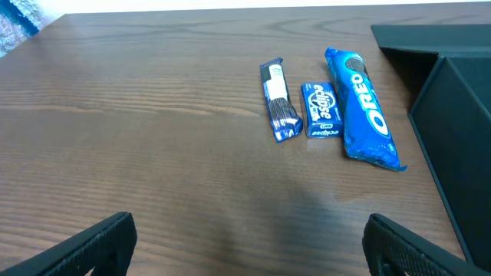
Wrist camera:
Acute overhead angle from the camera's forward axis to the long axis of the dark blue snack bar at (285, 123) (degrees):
1
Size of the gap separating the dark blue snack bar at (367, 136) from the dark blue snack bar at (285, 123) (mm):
40
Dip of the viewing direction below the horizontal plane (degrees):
48
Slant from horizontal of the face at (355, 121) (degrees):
36
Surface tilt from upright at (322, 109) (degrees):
89
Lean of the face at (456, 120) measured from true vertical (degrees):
1
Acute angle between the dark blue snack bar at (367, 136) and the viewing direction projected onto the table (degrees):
3
